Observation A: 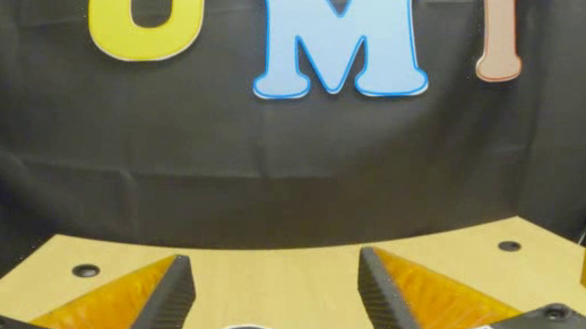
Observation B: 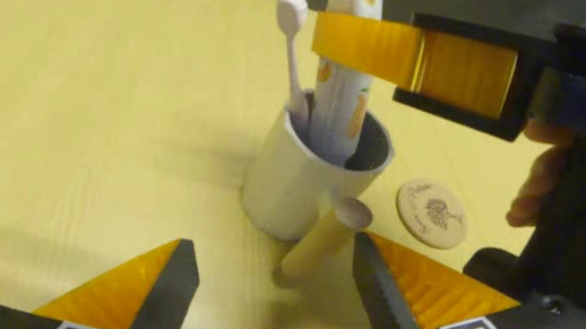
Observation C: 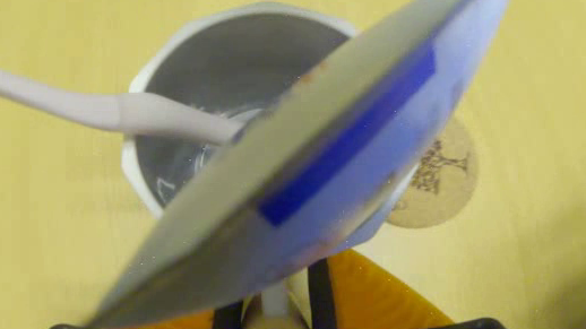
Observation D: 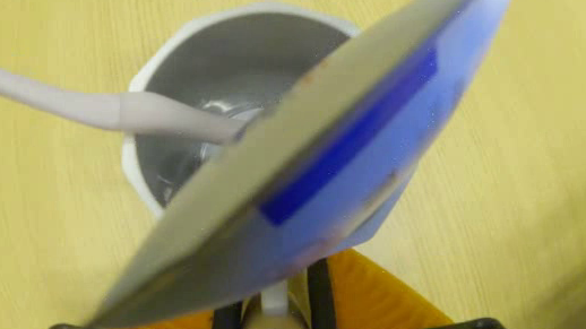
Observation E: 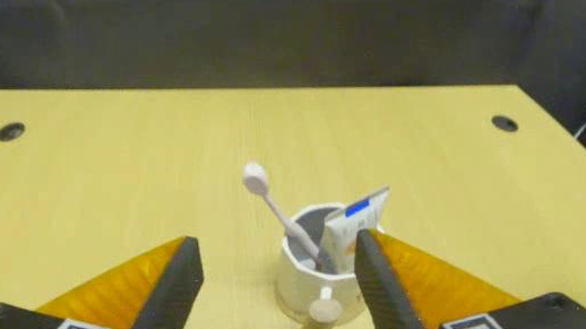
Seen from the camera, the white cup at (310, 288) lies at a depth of 27.4 centimetres.
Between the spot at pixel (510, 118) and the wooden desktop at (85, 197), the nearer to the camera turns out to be the wooden desktop at (85, 197).
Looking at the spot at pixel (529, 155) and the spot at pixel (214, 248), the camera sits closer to the spot at pixel (214, 248).
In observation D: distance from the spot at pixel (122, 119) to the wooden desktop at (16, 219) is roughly 16.8 centimetres
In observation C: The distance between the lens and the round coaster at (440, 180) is 23.6 centimetres.
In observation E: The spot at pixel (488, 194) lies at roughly 45.0 centimetres from the camera.
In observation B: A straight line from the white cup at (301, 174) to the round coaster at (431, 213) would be 21.4 centimetres long.
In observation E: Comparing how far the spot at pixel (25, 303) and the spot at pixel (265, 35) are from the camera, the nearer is the spot at pixel (25, 303).
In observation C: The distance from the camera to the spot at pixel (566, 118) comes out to 25.9 centimetres.
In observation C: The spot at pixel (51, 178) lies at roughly 20.5 centimetres from the camera.
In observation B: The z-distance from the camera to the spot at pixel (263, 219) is 27.9 centimetres.
